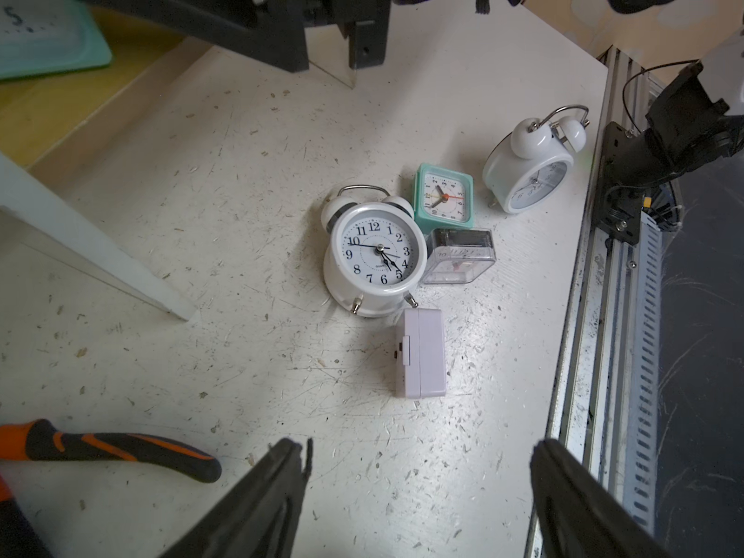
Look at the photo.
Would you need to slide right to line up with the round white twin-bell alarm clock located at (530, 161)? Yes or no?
yes
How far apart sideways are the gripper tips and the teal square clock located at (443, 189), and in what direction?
1.0 in to the right
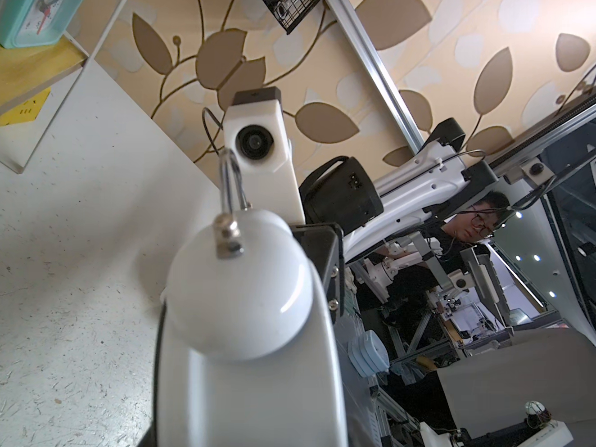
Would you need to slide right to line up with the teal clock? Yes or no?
no
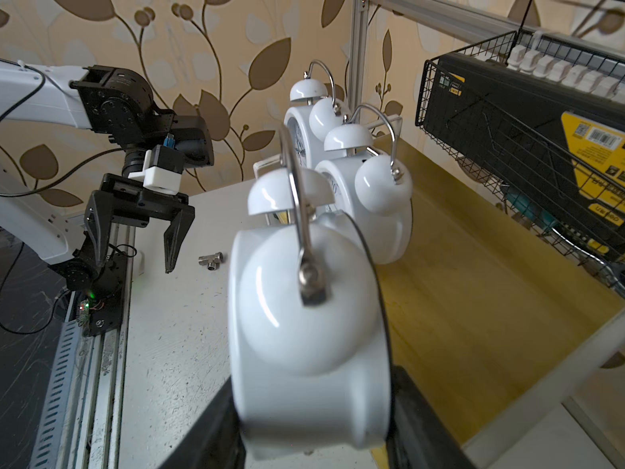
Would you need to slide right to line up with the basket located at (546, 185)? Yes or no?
yes
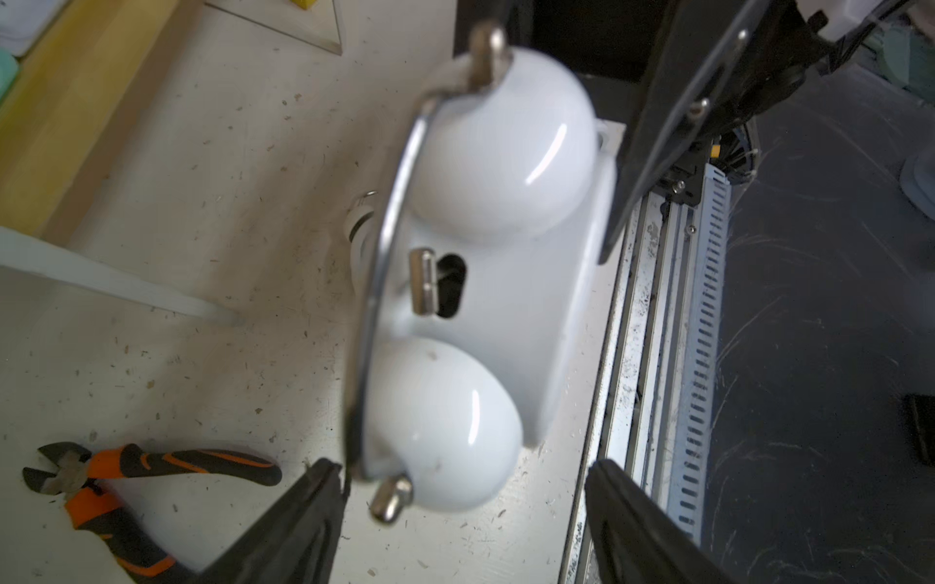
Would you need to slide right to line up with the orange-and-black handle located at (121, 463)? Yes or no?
no
